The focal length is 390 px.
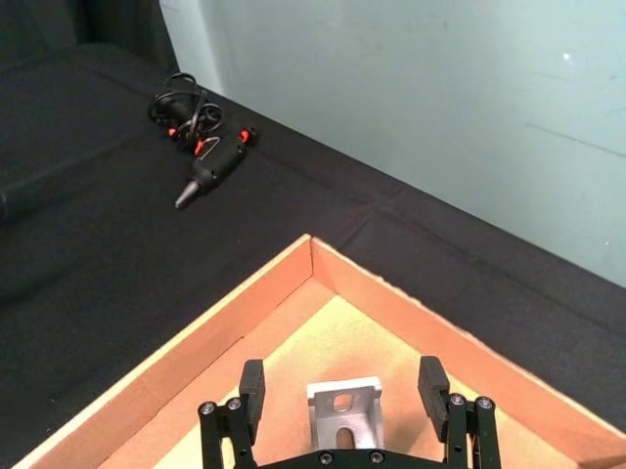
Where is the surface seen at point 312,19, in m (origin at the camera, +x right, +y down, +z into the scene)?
(0.001, -0.373, 0.658)

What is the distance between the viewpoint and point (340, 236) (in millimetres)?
305

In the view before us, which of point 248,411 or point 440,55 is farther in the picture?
point 440,55

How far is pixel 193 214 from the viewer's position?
0.33 metres

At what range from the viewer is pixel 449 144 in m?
0.61

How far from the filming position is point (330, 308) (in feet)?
0.84

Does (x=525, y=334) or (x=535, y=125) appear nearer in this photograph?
(x=525, y=334)

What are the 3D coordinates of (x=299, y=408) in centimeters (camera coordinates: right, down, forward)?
(-0.7, 9.6, 21.3)

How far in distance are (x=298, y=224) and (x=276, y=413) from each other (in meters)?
0.15

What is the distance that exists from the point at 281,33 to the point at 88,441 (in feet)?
2.40

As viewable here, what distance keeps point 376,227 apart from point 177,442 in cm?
20.1

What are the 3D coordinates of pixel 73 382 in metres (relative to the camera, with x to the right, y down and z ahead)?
(-0.141, 0.088, 0.227)

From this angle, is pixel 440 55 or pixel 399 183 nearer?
pixel 399 183

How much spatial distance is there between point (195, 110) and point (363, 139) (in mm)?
444

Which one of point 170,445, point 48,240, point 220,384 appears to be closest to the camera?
point 170,445

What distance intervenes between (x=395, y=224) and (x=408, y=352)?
11.2 centimetres

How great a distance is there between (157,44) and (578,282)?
83.2 cm

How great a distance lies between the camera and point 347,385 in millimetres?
181

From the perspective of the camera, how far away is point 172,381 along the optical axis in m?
0.21

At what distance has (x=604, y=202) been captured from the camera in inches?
19.48

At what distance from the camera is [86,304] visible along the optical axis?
0.869ft

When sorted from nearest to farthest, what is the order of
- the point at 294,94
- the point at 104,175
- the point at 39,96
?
1. the point at 104,175
2. the point at 39,96
3. the point at 294,94

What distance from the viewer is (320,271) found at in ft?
0.86
